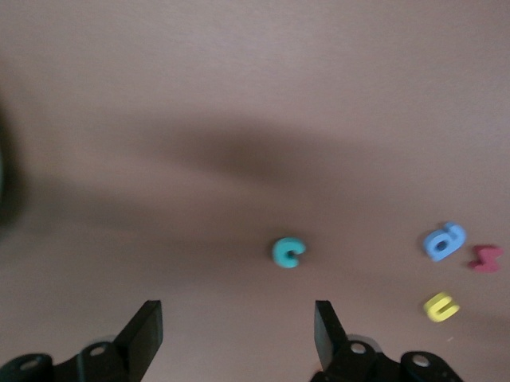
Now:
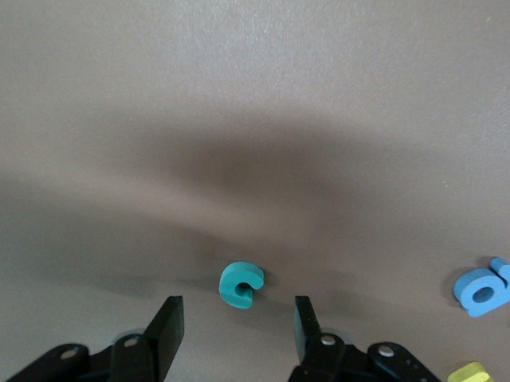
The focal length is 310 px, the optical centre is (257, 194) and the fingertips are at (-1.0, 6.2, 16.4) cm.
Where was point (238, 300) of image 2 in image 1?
[286, 262]
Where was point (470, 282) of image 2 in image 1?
[432, 239]
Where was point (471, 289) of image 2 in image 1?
[433, 243]
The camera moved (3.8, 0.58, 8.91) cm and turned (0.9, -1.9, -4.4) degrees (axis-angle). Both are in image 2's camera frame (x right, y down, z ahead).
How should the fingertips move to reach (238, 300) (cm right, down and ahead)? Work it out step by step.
In image 1: (286, 262)
Lens distortion: small
Without the rotation = (286, 262) rotated by (-0.9, 1.9, 4.4) degrees = (291, 270)
Shift in x = 291 - 238 = 53 px
Pixels from centre = 291 - 257 = 34 px
Depth = (focal length × move right - pixels from centre × move ahead) / shift = (310 × 3.8 - 34 × 8.91) / 53 = (1178 - 302.94) / 53 = 875.06 / 53 = 16.5 cm
Right of the camera = (x - centre x) × depth / focal length = (238 - 257) × 16.5 / 310 = -1.0 cm
Down from the camera = (y - centre y) × depth / focal length = (300 - 194) × 16.5 / 310 = 5.6 cm
From the fingertips = (right, down, depth) - fingertips = (-1.0, 5.6, 16.5) - (-1.0, 6.2, 16.4) = (0.0, -0.6, 0.1) cm
If I closed now, would that point be between the fingertips? yes
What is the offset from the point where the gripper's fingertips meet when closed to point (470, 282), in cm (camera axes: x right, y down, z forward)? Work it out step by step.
In image 1: (432, 239)
Lens distortion: small
Without the rotation = (432, 239) rotated by (-0.9, 1.9, 4.4) degrees = (442, 259)
Shift in x = 442 - 470 = -28 px
Pixels from centre = 442 - 257 = 185 px
Depth = (focal length × move right - pixels from centre × move ahead) / shift = (310 × 3.8 - 185 × 8.91) / (-28) = (1178 - 1648.35) / (-28) = -470.35 / (-28) = 16.8 cm
Right of the camera ≈ 11.7 cm
Down from the camera ≈ 4.9 cm
From the fingertips = (right, down, depth) - fingertips = (11.7, 4.9, 16.8) - (-1.0, 6.2, 16.4) = (12.7, -1.3, 0.4) cm
If I closed now, would that point be between the fingertips? no
